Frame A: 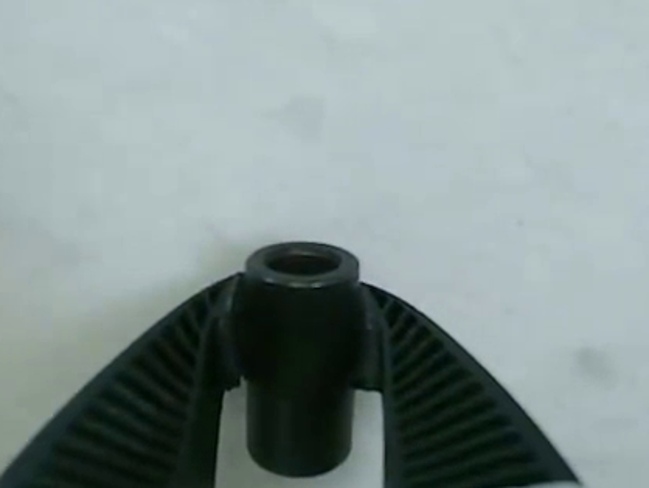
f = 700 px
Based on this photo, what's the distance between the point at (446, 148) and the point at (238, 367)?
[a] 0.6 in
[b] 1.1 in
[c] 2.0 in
c
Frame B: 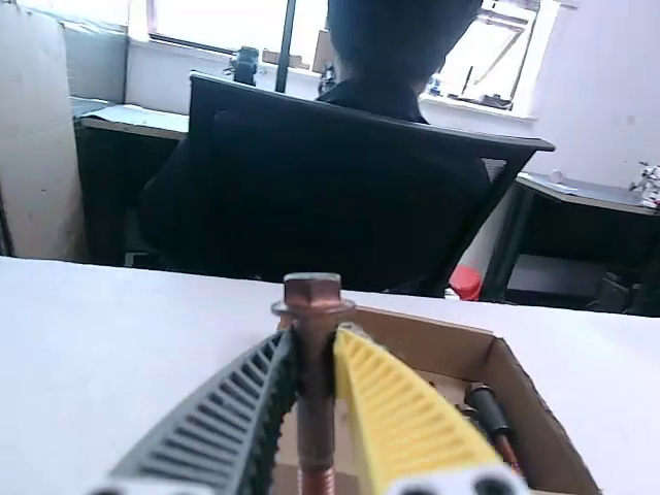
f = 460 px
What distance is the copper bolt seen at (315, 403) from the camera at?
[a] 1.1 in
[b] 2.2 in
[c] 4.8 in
c
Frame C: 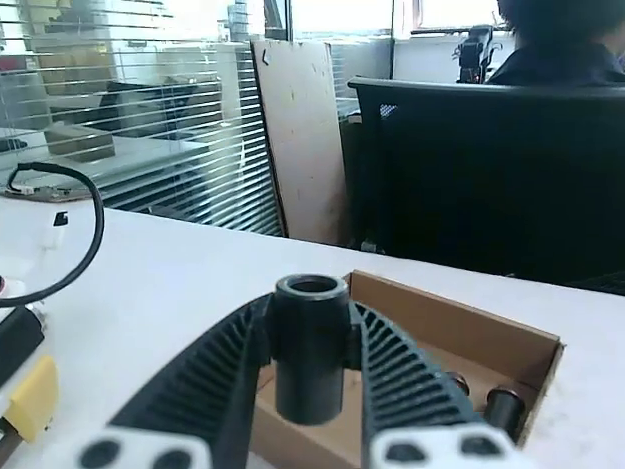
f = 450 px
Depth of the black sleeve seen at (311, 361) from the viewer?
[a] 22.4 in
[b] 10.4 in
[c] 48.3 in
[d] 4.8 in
d
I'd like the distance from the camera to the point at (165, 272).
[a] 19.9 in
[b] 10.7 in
a
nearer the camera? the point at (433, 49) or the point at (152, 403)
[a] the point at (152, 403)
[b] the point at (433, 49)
a
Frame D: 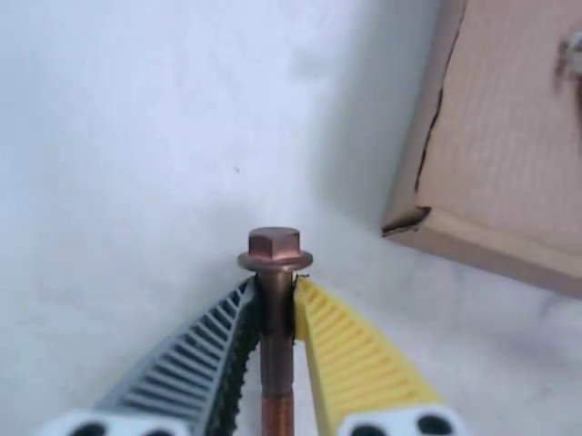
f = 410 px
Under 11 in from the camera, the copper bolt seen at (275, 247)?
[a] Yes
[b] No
a
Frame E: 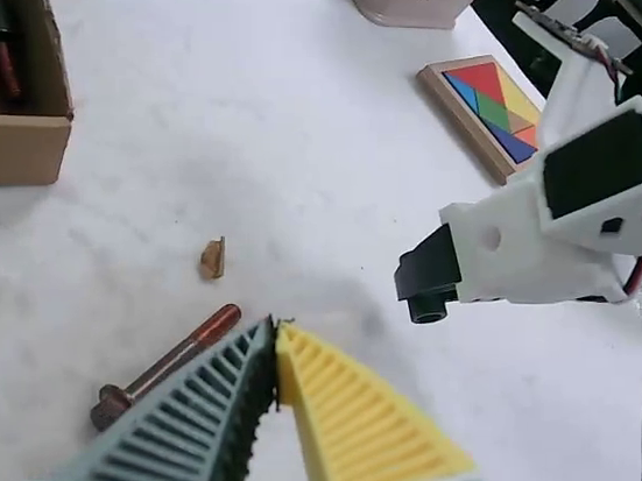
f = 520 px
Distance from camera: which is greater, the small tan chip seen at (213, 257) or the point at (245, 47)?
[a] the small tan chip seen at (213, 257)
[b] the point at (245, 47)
b
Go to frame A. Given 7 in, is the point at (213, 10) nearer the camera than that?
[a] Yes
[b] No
a
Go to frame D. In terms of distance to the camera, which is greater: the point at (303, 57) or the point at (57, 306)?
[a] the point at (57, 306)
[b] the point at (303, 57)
b
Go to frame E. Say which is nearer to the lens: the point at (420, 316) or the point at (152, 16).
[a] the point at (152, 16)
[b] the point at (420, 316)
b
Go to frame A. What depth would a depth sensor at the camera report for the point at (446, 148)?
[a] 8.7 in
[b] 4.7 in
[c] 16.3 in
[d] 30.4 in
b
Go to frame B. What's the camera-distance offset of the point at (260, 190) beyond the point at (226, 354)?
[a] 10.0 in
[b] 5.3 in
a
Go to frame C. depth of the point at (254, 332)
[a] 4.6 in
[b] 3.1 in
a
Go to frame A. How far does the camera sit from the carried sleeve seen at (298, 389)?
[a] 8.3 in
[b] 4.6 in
b
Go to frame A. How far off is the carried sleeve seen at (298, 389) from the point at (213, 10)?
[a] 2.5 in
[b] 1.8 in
a
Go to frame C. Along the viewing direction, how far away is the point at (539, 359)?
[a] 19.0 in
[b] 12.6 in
b
